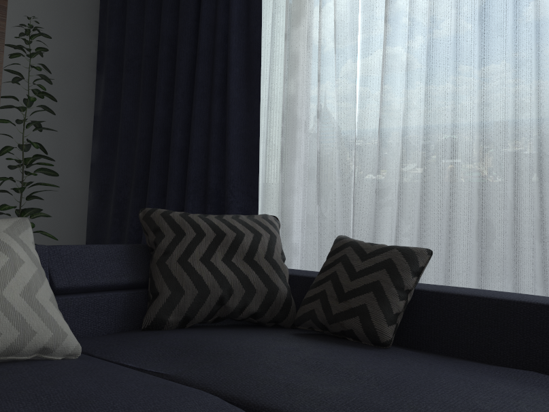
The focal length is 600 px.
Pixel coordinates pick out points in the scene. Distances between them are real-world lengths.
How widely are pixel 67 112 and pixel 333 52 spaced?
207 cm

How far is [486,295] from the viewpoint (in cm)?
193

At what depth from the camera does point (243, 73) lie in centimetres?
347

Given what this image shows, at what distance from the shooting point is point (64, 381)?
1451 millimetres

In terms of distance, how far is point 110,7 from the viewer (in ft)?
13.9

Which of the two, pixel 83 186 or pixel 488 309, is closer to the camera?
pixel 488 309

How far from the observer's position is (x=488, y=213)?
254cm

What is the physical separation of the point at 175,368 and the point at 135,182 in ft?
8.11

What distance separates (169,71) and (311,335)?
92.0 inches

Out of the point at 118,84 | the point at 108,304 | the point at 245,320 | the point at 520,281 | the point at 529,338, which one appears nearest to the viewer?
the point at 529,338

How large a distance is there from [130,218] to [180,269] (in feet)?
6.30

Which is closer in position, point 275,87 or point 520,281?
point 520,281

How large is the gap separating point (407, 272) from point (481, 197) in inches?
28.9

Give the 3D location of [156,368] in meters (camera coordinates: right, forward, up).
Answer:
(-0.32, 1.69, -0.44)

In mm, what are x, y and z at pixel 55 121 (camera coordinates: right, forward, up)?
(-1510, 4148, 583)

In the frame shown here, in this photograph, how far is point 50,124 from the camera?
13.5 feet

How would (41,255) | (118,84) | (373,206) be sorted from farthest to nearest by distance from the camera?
(118,84) → (373,206) → (41,255)

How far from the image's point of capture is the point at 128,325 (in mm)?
2171

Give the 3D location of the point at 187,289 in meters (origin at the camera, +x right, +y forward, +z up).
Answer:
(-0.31, 2.15, -0.29)

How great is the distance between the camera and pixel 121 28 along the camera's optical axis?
167 inches

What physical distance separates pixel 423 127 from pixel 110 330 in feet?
5.29

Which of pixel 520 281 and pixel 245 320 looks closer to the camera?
pixel 245 320

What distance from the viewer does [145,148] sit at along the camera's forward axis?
3977 mm
